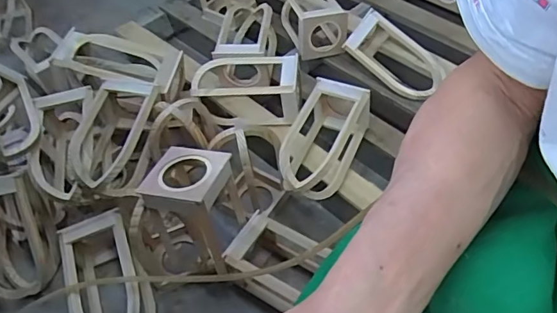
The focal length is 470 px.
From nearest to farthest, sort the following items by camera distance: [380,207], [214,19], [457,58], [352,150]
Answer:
1. [380,207]
2. [352,150]
3. [457,58]
4. [214,19]

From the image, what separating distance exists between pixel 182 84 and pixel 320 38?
0.390 m

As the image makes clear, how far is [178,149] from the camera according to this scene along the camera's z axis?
88.6 centimetres

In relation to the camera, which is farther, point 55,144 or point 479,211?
point 55,144

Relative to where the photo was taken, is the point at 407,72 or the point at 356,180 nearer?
the point at 356,180

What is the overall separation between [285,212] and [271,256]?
0.106 m

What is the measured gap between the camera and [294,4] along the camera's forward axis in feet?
4.436

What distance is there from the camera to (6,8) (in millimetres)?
1864

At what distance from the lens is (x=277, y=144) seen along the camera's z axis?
3.183 feet

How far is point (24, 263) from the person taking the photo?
1.103m

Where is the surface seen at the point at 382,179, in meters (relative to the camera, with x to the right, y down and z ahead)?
(0.251, 0.056, 1.122)

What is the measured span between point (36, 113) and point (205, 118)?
0.347 meters

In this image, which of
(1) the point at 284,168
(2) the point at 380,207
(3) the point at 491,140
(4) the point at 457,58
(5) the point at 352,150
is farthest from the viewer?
(4) the point at 457,58

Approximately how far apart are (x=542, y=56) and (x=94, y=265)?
3.394 ft

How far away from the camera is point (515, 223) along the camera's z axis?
297mm

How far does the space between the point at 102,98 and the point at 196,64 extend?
375 millimetres

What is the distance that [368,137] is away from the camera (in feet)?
3.526

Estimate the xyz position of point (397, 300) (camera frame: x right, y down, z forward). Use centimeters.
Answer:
(5.7, 6.9, 22.3)

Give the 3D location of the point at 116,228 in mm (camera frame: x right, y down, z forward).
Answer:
(-329, 148, 1018)

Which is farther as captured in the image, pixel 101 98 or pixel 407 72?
pixel 407 72

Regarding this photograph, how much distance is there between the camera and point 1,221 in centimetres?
108.5

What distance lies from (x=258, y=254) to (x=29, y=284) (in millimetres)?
478

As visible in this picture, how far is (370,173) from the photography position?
3.785ft
